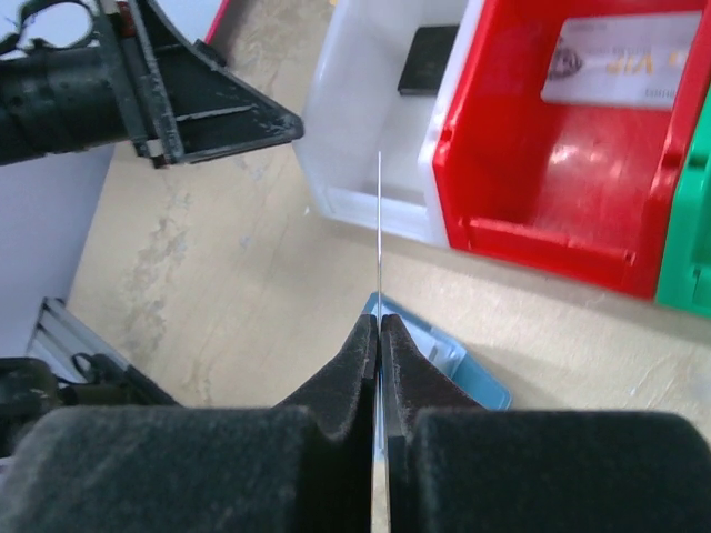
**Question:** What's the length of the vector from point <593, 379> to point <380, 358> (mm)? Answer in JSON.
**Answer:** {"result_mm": 214}

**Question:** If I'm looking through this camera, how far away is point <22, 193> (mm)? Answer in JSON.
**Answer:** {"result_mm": 674}

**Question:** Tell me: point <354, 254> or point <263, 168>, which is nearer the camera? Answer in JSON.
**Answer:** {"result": "point <354, 254>"}

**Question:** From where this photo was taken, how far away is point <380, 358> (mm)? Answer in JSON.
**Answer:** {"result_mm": 106}

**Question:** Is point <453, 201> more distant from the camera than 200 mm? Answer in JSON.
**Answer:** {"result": true}

